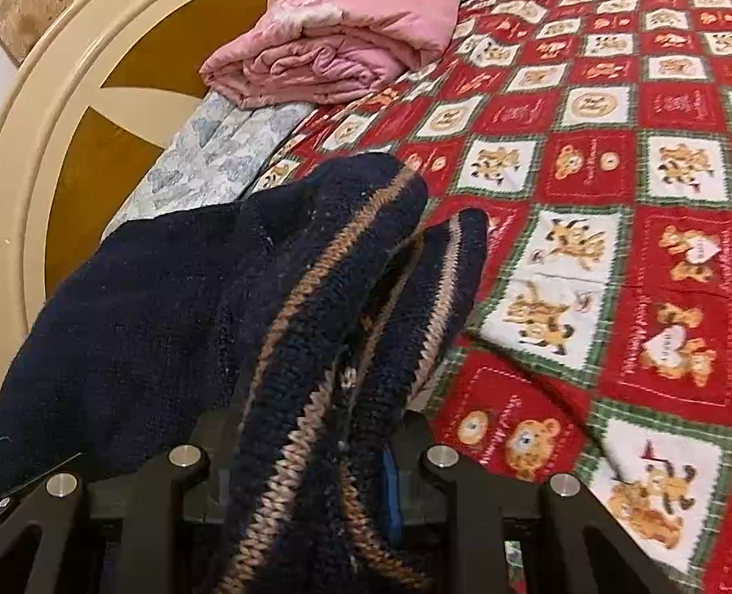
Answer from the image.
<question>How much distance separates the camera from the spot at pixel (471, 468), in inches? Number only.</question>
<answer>3.0</answer>
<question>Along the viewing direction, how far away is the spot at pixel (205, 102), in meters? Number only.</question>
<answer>0.797</answer>
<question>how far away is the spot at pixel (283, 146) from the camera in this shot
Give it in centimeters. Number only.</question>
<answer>69.9</answer>
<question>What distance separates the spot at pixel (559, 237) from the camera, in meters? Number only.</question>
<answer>0.293</answer>
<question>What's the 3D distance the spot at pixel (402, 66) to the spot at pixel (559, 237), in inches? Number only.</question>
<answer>20.4</answer>
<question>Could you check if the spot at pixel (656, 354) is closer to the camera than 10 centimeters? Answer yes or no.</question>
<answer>No.</answer>
